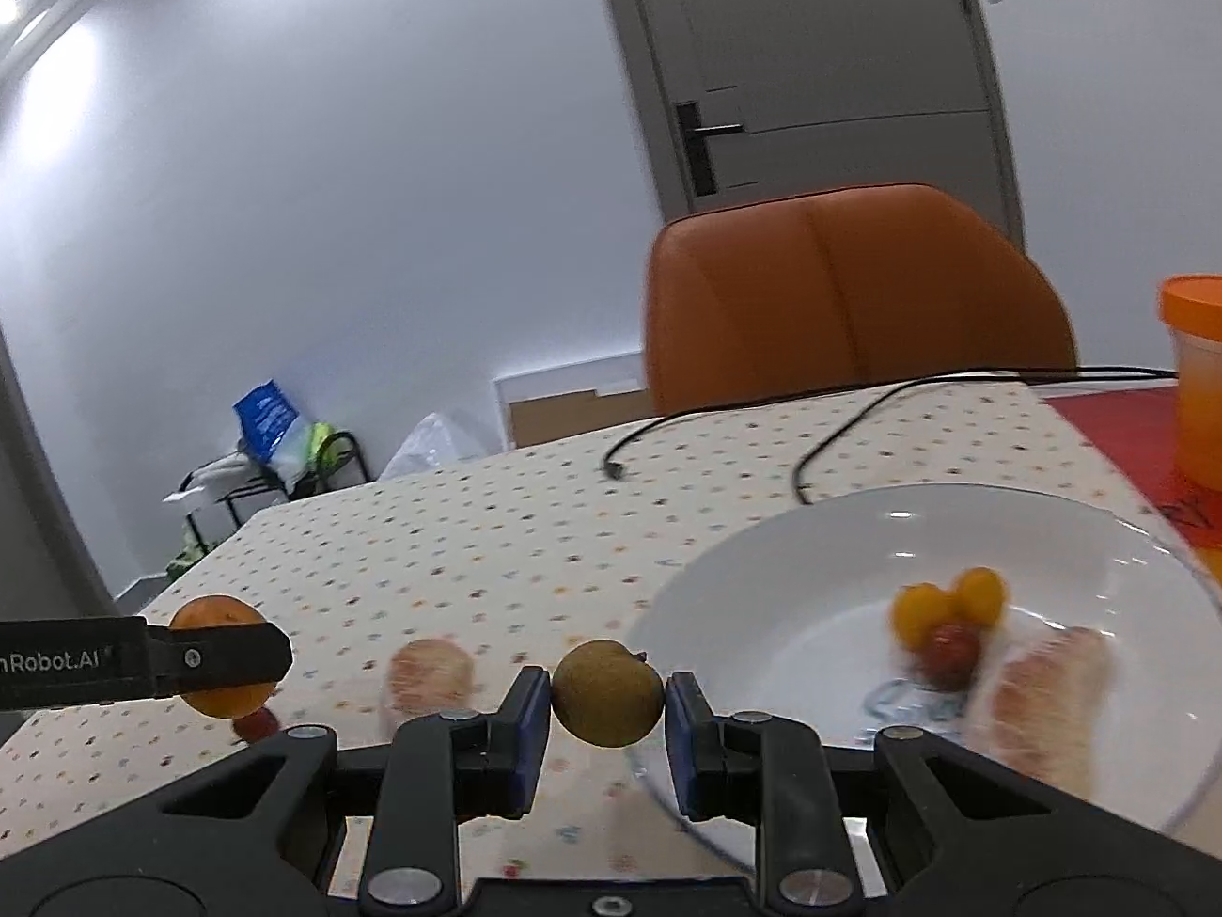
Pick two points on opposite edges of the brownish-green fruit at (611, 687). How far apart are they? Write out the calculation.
Real size ≈ 2.0 cm
Edges: (571, 733), (639, 656)
Apparent size = √((639 - 571)² + (733 - 656)²) = 103 px
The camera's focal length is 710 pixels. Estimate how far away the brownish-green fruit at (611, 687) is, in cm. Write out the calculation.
Distance = focal length × real size / apparent size = 710 × 2.0 / 103 = 13.8 cm
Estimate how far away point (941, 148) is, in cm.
138.0
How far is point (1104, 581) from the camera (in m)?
0.22
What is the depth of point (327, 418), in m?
1.97
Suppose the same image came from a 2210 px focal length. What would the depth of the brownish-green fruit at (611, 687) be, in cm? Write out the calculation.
Distance = focal length × real size / apparent size = 2210 × 2.0 / 103 = 42.9 cm
